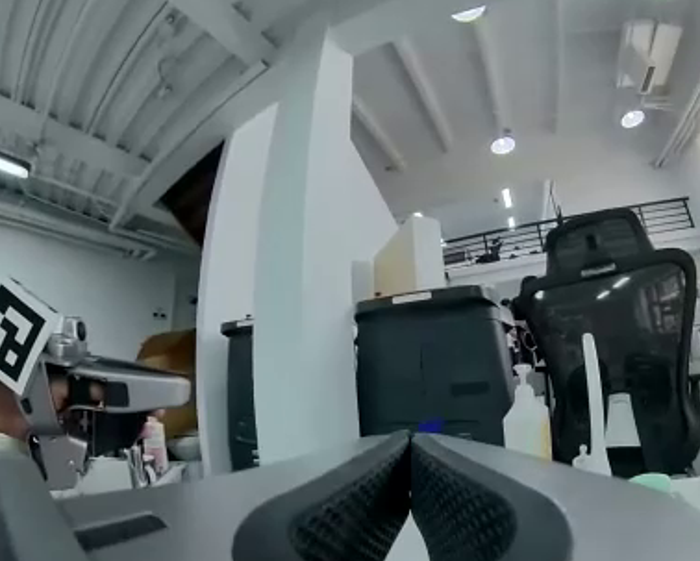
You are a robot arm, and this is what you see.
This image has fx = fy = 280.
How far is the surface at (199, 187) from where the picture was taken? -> I'd estimate 2.6 m.
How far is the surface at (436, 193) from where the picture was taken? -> I'd estimate 6.6 m.
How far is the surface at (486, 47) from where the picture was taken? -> I'd estimate 3.7 m.
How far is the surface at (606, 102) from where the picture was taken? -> I'd estimate 3.9 m.
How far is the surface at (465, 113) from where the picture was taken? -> I'd estimate 5.4 m.
